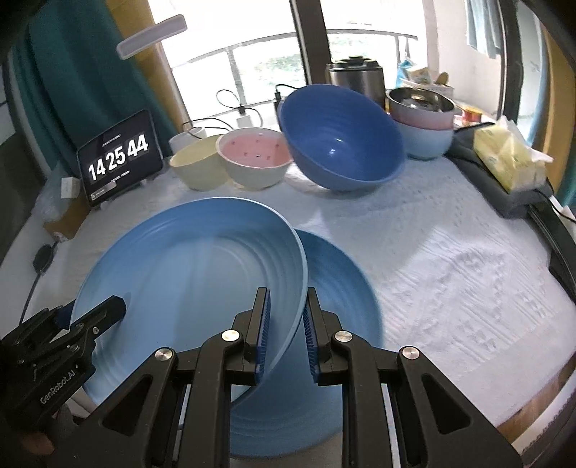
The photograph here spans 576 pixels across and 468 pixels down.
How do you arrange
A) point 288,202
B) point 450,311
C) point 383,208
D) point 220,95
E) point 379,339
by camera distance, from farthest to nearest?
point 220,95 > point 288,202 > point 383,208 > point 450,311 > point 379,339

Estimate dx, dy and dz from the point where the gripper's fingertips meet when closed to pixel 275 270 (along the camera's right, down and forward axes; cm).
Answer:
(-0.7, -1.4, 1.4)

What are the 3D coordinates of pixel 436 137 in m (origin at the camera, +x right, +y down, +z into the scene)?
(0.224, -0.145, 0.249)

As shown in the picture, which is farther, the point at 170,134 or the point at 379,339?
the point at 170,134

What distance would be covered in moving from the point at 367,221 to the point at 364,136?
5.30 inches

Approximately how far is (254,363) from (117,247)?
175 mm

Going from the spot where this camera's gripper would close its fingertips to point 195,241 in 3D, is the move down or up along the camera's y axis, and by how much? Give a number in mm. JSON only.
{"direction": "up", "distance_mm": 31}

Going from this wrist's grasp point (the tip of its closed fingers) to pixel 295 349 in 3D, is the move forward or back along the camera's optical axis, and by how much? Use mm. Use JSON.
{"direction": "forward", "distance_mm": 27}

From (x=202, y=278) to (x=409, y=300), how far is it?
173mm

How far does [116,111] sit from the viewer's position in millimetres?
382

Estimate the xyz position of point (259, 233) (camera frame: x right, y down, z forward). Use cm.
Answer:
(-1.9, -0.2, 16.4)

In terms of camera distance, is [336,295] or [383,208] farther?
[383,208]

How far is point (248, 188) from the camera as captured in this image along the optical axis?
13.28 inches

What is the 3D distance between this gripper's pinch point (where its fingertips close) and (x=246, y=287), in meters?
0.032

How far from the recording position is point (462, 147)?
26.4 cm

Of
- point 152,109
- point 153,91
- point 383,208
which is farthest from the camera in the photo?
point 152,109

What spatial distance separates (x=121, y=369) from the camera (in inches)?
4.09

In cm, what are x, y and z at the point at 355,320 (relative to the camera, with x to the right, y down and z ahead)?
(5.2, 6.4, 15.2)

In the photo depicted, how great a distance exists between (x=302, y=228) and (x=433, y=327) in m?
0.176

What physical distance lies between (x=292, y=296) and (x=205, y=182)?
0.933 ft

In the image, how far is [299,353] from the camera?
0.153 m

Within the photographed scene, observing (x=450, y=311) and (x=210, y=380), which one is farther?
(x=450, y=311)

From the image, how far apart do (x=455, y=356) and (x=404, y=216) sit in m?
0.167

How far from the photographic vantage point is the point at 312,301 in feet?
0.337

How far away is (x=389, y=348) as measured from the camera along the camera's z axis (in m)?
0.144

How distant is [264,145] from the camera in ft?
1.145

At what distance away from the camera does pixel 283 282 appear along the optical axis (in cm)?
13.3
